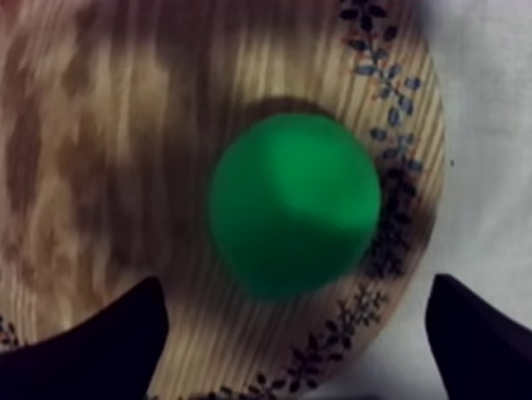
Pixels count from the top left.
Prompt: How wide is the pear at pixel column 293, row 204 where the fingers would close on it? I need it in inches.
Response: 2.4

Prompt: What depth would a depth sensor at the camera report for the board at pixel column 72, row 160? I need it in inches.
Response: 6.7

